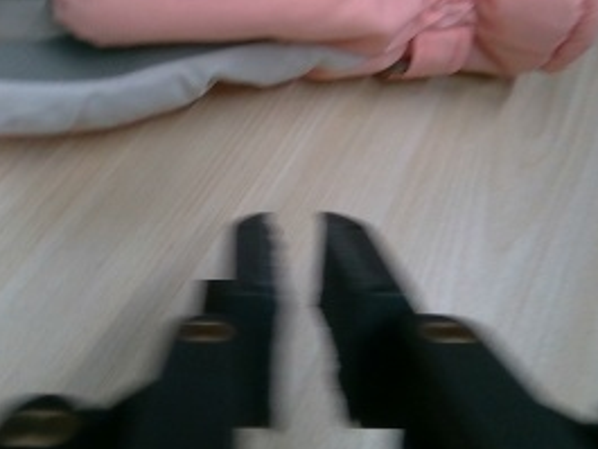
Quick one: depth of the surface at <21, 280> (centimeters)? Roughly is fine.
=> About 12 centimeters.
Quick one: depth of the surface at <197, 339> (centimeters)? Roughly is fine.
=> About 7 centimeters.
Quick one: depth of the surface at <438, 93> (centimeters)? Roughly is fine.
=> About 19 centimeters.
Quick one: depth of the surface at <147, 50> (centimeters)? Roughly is fine.
=> About 14 centimeters.
Quick one: depth of the surface at <84, 247> (centimeters)? Roughly is fine.
=> About 13 centimeters.
Quick one: depth of the surface at <208, 262> (centimeters)? Roughly is fine.
=> About 14 centimeters.
Quick one: depth of the surface at <201, 118> (centimeters)? Roughly is fine.
=> The surface at <201, 118> sits about 16 centimeters away.
